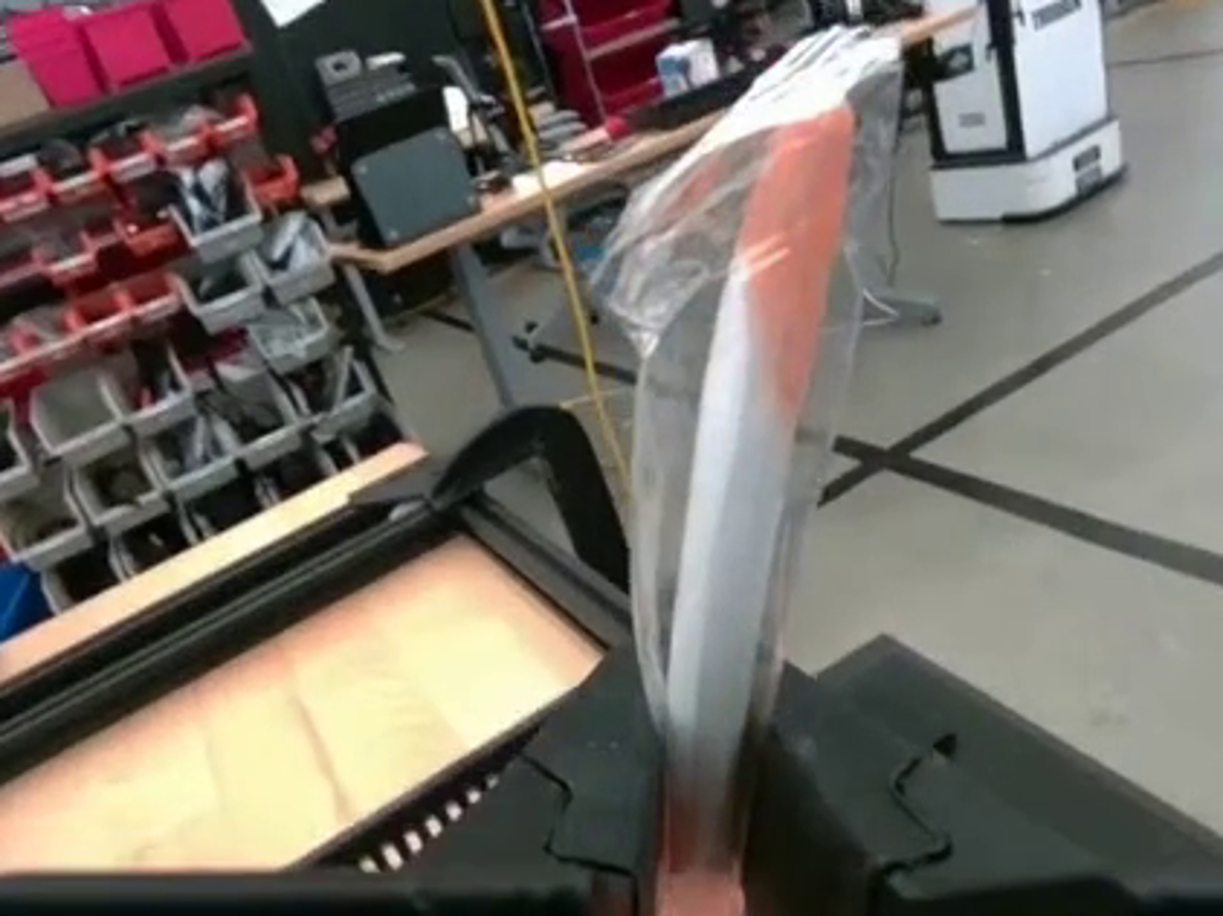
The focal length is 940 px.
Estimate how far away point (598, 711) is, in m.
0.084
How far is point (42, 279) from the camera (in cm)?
184.5
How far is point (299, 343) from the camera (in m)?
1.991
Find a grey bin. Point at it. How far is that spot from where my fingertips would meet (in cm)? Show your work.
Where the fingertips would meet: pixel (681, 678), depth ≈ 10.9 cm
Grey bin: pixel (79, 413), depth ≈ 191.3 cm
Ahead = object depth - fingertip depth = 191.3 - 10.9 = 180.4 cm
Right of the fingertips ≈ -106.0 cm
Down from the fingertips ≈ -23.5 cm
Total distance = sqrt(ahead^2 + right^2 + down^2) = sqrt(180.4^2 + (-106.0)^2 + (-23.5)^2) = 210.6 cm
